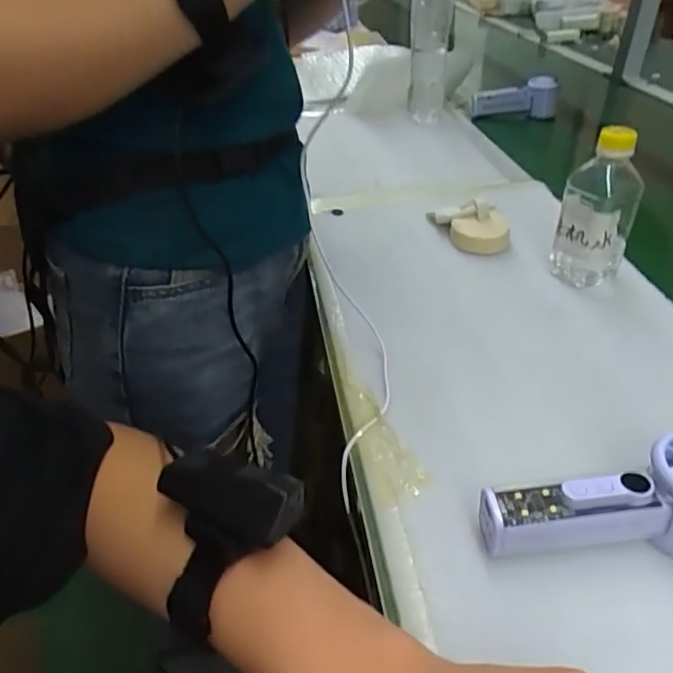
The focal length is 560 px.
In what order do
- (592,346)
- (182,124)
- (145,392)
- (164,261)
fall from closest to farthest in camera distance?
1. (182,124)
2. (164,261)
3. (145,392)
4. (592,346)

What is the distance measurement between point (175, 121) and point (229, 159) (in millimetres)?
65

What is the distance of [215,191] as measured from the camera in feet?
1.46

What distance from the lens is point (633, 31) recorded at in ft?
3.51

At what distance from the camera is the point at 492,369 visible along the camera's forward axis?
2.002 feet

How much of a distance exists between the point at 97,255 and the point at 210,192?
102 millimetres

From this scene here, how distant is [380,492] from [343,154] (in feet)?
2.89

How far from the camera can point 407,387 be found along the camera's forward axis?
0.64 meters

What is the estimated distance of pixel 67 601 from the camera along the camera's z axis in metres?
0.89

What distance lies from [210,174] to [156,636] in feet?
2.60

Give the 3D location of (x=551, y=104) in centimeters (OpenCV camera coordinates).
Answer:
(38.6, -41.6, 101.1)

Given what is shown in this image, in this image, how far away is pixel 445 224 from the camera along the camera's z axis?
0.65 meters

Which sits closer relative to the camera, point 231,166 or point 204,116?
point 204,116

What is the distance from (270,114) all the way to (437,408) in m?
0.35

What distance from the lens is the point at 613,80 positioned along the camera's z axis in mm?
1177

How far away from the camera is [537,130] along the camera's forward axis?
1.04 meters

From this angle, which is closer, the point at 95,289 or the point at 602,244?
the point at 95,289

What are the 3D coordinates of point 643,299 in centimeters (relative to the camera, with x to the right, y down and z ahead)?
(29.8, -3.6, 54.5)

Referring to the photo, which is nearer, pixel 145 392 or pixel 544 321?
pixel 145 392

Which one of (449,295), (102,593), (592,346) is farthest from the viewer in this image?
(102,593)

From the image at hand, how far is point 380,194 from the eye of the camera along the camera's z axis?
2.334ft

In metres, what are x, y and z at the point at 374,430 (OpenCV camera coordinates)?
(0.028, 0.069, 0.414)

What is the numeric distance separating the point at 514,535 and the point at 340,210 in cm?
48.3
